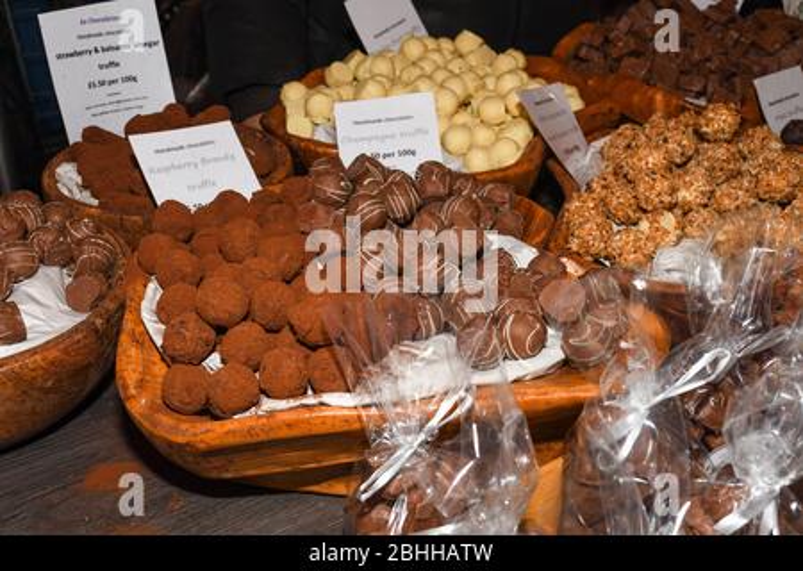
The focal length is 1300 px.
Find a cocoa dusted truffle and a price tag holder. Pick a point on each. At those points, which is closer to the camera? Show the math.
Cocoa dusted truffle: pixel (188, 339), depth ≈ 79.9 cm
Price tag holder: pixel (195, 163), depth ≈ 98.1 cm
Depths: 79.9 < 98.1
Answer: cocoa dusted truffle
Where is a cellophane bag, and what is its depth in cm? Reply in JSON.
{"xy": [430, 430], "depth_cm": 75.2}
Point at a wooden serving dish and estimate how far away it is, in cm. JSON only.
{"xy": [141, 220], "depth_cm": 96.7}
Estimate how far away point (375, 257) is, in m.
0.839
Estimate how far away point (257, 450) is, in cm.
77.2
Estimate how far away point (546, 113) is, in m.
1.069
